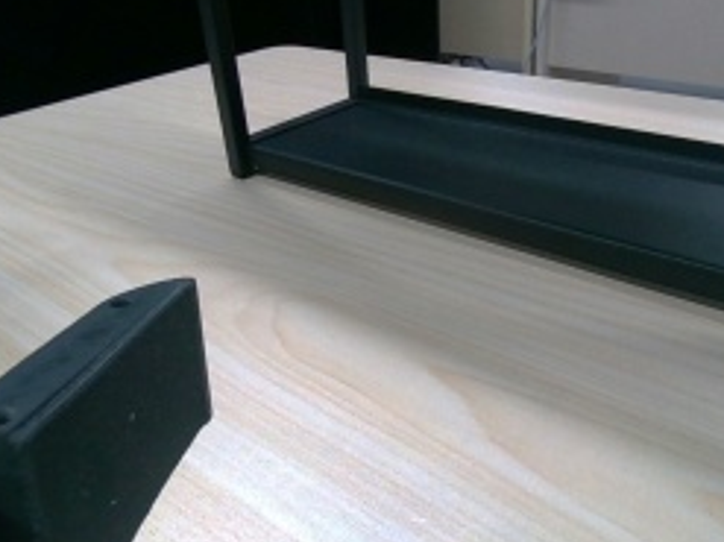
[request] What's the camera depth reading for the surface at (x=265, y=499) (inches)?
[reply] Maybe 5.3 inches.
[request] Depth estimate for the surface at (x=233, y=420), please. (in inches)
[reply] It's 6.1 inches away.
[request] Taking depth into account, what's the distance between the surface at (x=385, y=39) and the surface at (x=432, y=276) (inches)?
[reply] Close to 48.3 inches.
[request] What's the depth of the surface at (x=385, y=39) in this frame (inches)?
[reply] Approximately 52.2 inches.
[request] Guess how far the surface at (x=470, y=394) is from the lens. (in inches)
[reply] It's roughly 6.1 inches from the lens.
